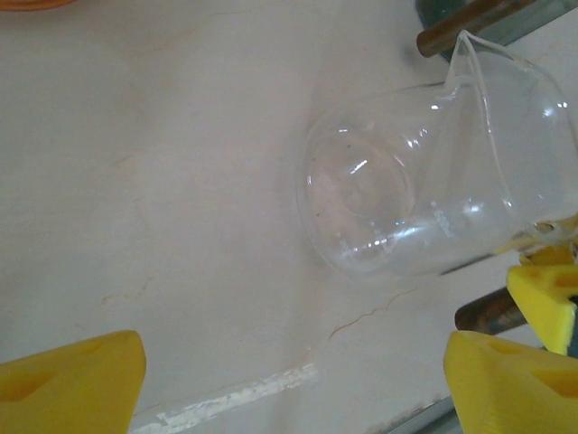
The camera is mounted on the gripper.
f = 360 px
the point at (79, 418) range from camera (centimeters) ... 6.8
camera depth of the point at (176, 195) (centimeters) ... 16.9
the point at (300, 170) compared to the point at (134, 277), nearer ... point at (134, 277)
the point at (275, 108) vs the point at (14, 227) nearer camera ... point at (14, 227)
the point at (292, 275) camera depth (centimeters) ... 19.6
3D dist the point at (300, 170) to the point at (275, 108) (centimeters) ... 3.8
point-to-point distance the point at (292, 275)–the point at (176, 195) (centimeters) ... 7.5
